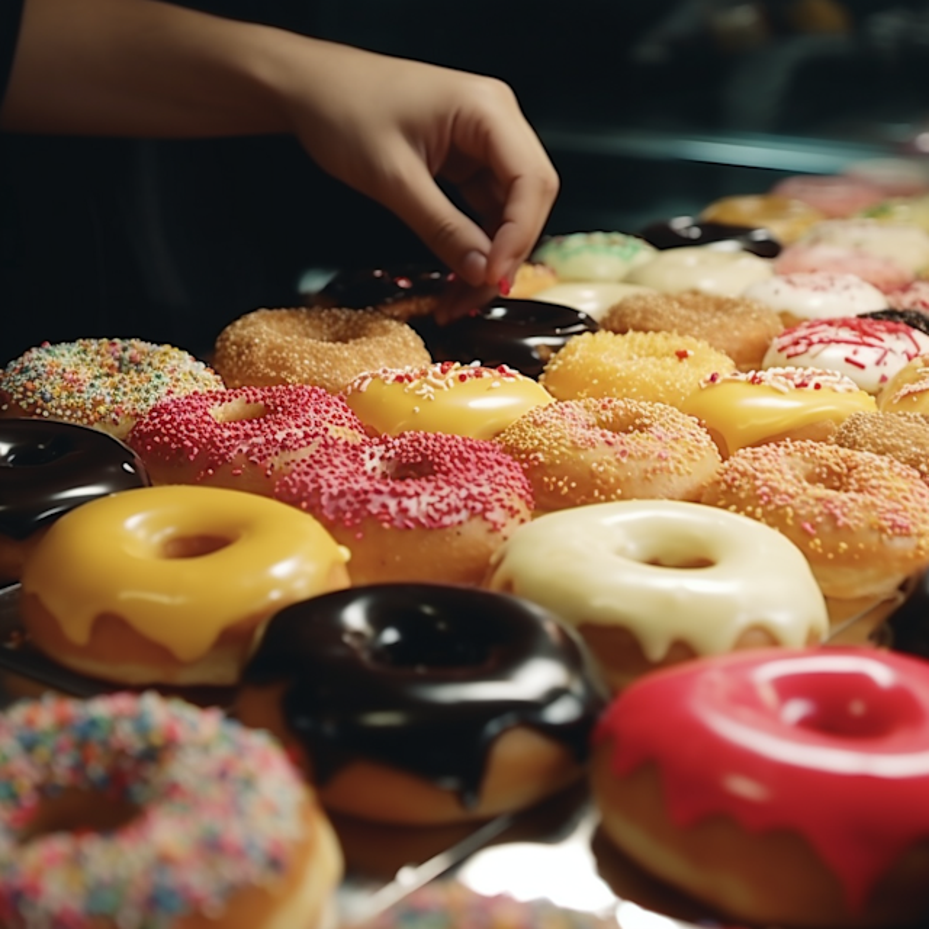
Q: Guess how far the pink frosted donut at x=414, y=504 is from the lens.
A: 615 millimeters
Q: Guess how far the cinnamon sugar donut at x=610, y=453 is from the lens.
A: 671 millimeters
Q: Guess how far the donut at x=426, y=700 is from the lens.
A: 486 millimeters
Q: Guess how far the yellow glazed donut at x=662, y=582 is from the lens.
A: 546 millimeters
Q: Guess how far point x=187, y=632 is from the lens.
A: 545 millimeters
